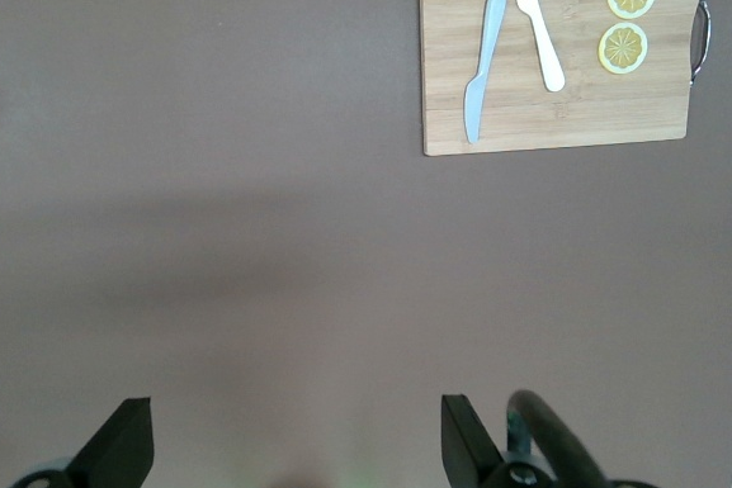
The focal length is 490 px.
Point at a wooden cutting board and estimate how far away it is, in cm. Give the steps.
Position in the image: (603, 108)
Endpoints: (423, 51), (690, 34)
Span in the image = √((690 − 423)² + (51 − 34)²) = 268 px
Physical span ≈ 33.2 cm
Distance = focal length × physical span ÷ span in the image = 490 × 33.2 ÷ 268 = 60.7 cm
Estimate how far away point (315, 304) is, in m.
0.657
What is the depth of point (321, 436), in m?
0.700
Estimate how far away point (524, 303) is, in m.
0.668
